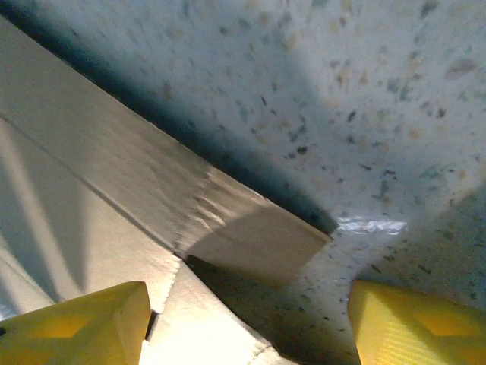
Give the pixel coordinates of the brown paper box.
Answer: (x=99, y=190)
